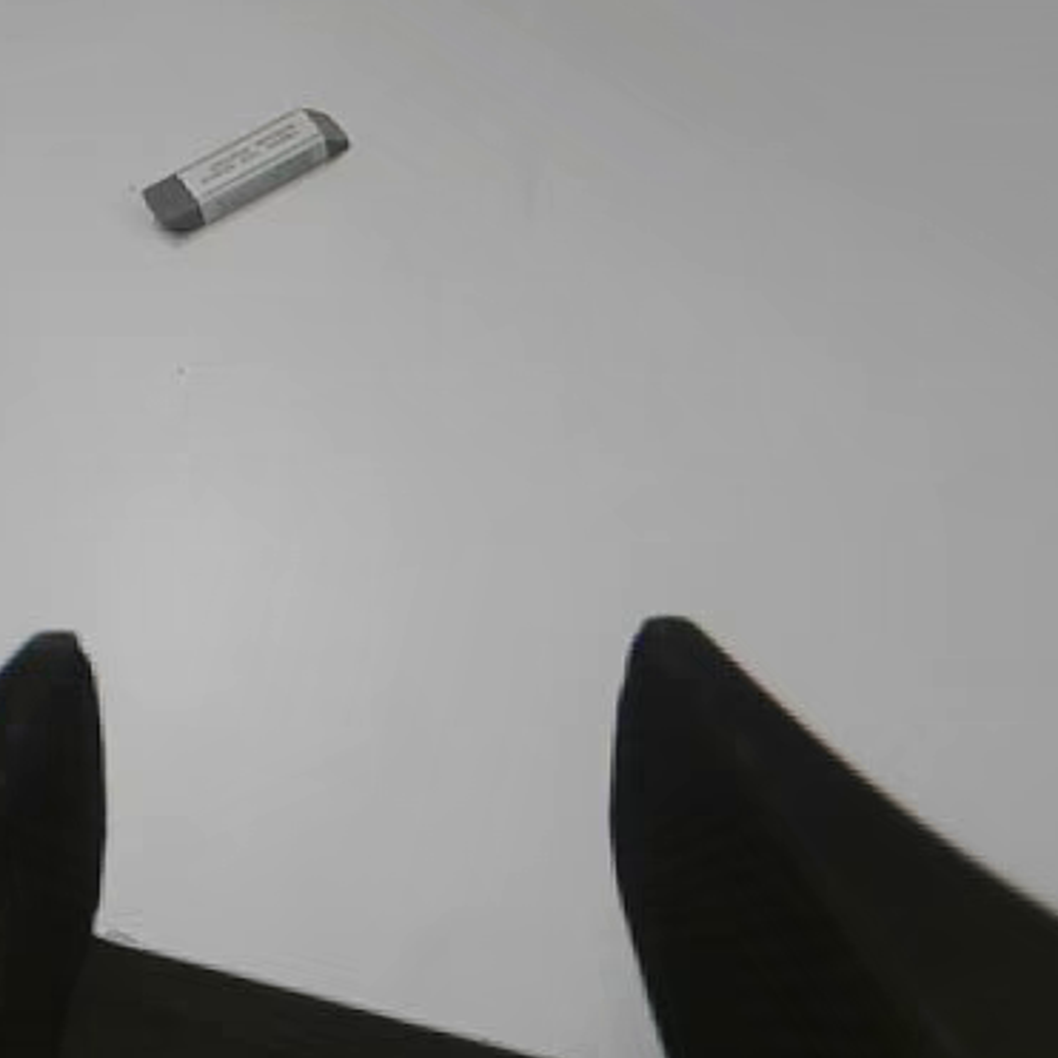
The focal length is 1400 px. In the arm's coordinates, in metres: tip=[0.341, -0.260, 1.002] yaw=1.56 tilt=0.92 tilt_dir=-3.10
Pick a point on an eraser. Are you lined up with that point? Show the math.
Eraser: pixel (298, 141)
Spot straight below the gripper: (428, 1021)
Offset right in the picture: about -0.030 m
Offset up in the picture: about 0.243 m
Picture right, in the arm's axes = (cos(yaw), sin(yaw)) = (cos(1.56), sin(1.56)) = (0.011, 1.000)
Picture up, in the arm's axes = (-sin(yaw), cos(yaw)) = (-1.000, 0.011)
Move = offset right * picture right + offset up * picture up = -0.030 * (0.011, 1.000) + 0.243 * (-1.000, 0.011) = (-0.243, -0.027) m
New position = tip + move = (0.341, -0.260) + (-0.243, -0.027) = (0.098, -0.287) m
Length of the move = sqrt((-0.243)^2 + (-0.027)^2) = 0.244 m
Lined up (within 0.02 m)? 0.244 >= 0.02, so no
